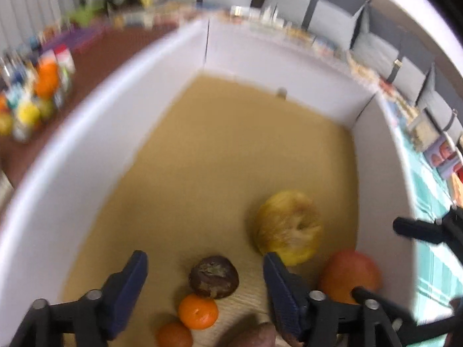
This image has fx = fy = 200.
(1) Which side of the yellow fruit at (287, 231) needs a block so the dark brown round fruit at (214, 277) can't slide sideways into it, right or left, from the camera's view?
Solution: left
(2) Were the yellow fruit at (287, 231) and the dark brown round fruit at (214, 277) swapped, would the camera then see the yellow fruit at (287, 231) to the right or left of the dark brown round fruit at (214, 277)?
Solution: left
